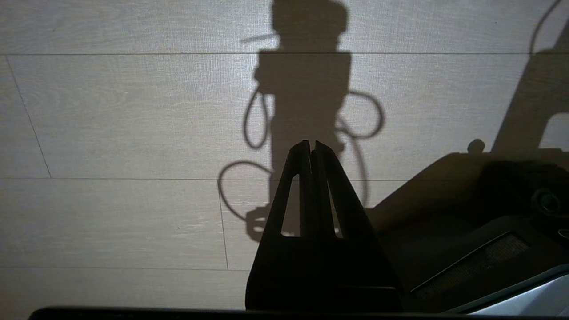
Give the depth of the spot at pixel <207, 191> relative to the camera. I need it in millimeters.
around 493 mm
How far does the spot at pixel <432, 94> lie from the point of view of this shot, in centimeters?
around 41.9 cm
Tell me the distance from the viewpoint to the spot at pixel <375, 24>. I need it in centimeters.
around 38.4 cm
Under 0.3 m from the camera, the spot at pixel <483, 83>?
no
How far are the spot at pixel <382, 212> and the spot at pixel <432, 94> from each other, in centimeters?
around 20.9 cm
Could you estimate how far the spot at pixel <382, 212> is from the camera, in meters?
around 0.502 m
